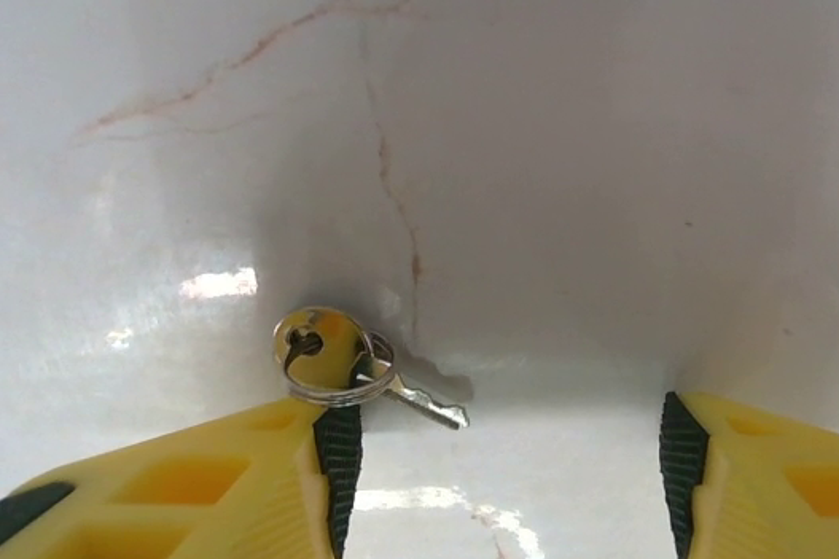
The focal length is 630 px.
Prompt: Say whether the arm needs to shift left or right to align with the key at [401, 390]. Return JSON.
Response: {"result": "left"}

